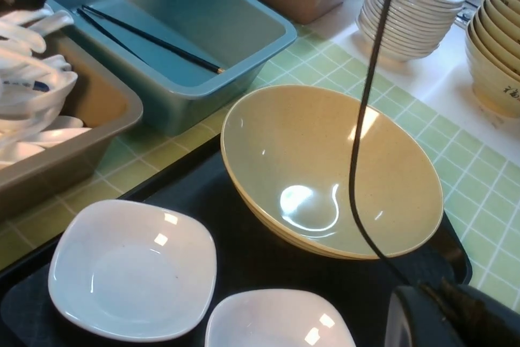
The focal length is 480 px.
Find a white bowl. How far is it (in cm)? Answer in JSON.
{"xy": [132, 264], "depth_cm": 42.5}
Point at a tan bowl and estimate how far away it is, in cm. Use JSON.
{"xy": [290, 121], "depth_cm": 54.2}
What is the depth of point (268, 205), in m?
0.502
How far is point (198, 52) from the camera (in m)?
0.675
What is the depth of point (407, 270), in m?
0.514
